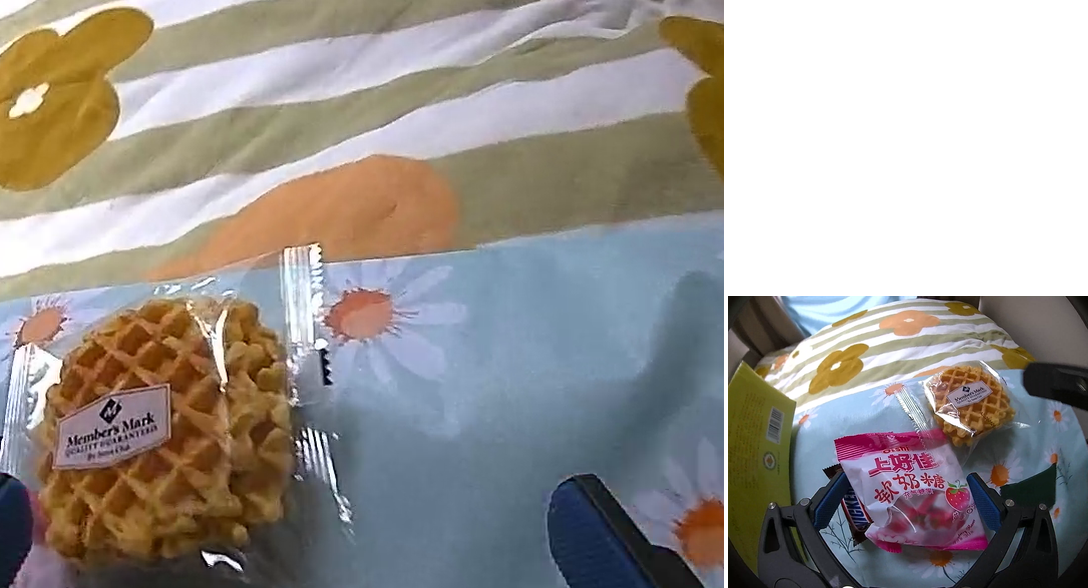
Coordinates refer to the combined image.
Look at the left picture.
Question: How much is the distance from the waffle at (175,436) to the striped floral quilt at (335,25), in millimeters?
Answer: around 456mm

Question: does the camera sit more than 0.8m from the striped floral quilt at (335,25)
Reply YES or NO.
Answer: NO

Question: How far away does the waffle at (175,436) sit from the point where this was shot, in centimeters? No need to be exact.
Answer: around 16cm

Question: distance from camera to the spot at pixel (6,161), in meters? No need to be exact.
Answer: around 0.54m

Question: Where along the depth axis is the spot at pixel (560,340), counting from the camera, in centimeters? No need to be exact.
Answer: around 18cm

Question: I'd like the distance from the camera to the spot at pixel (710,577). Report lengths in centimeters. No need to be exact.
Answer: around 14cm

